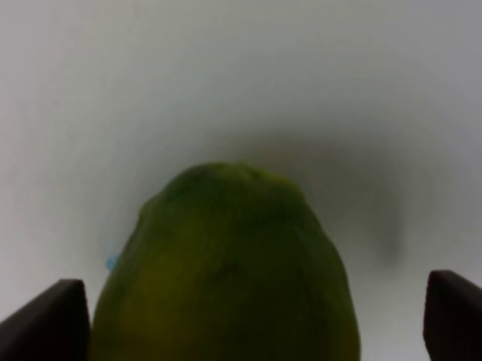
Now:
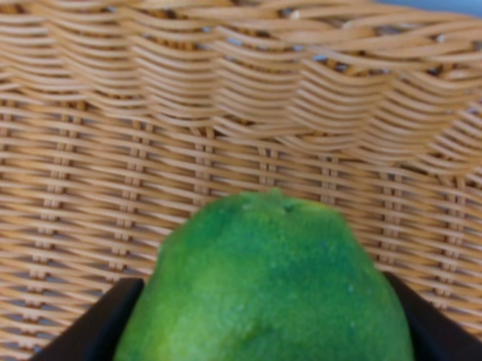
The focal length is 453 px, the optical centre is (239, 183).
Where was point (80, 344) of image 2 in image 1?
on the gripper
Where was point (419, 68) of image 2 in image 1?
out of view
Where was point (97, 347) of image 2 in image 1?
on the gripper
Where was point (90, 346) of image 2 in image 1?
on the gripper
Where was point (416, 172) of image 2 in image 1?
out of view
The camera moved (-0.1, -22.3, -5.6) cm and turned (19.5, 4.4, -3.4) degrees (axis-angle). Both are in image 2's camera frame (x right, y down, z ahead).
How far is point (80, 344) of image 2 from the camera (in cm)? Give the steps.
Same point in image 1: it moves with the camera, so can't triangulate
Depth ≈ 9.6 cm
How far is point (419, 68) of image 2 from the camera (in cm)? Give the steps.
Same point in image 1: out of view, so can't triangulate
Depth ≈ 13.7 cm
